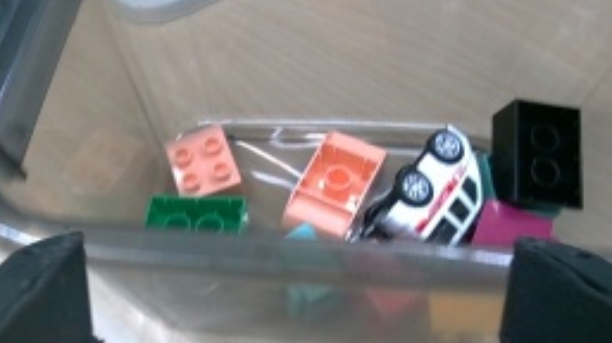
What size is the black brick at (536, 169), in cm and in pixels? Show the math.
Physical size ≈ 4.8 cm
Edges: (536, 103), (536, 208)
Size in pixels = 208 - 103 = 105 px
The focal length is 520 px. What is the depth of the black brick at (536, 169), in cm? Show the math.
Depth = focal length * physical size / size in pixels = 520 * 4.8 / 105 = 23.8 cm
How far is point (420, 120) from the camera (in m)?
0.296
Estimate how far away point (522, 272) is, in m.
0.090
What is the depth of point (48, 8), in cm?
18.4
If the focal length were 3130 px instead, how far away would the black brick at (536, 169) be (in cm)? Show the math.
Depth = focal length * physical size / size in pixels = 3130 * 4.8 / 105 = 143.1 cm
